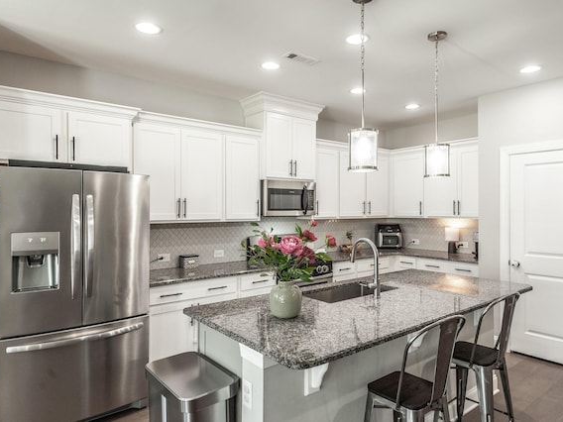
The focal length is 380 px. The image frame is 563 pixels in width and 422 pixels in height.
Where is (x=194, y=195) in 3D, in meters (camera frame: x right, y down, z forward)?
(-0.84, -0.15, 3.75)

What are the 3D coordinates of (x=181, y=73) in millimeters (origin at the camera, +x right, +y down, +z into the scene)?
(-907, -1254, 3537)

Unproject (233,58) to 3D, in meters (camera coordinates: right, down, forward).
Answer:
(-0.39, -1.25, 3.17)

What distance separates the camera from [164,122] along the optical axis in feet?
11.7

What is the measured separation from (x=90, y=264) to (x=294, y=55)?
2.20 metres

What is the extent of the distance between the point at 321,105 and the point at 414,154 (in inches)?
63.2

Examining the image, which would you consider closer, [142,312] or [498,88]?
[142,312]

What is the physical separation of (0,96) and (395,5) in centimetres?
274

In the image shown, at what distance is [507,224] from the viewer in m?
3.98

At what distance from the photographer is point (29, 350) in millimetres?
2520

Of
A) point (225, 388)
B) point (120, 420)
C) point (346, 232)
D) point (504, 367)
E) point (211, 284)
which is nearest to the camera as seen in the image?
point (225, 388)

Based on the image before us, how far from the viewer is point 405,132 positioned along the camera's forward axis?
5.76m

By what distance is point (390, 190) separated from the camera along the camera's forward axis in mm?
5577

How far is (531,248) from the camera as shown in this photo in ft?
12.5

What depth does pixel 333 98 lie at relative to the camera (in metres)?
4.28

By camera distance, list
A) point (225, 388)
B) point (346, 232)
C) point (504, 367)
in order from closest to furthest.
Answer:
point (225, 388) → point (504, 367) → point (346, 232)

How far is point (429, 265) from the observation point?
4848mm

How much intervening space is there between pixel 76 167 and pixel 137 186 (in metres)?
0.52

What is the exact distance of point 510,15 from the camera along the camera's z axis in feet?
7.88

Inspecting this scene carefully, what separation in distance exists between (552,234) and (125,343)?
3.95 metres

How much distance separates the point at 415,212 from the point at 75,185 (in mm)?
4136

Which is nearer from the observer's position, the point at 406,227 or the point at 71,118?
the point at 71,118

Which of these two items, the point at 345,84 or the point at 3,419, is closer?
the point at 3,419
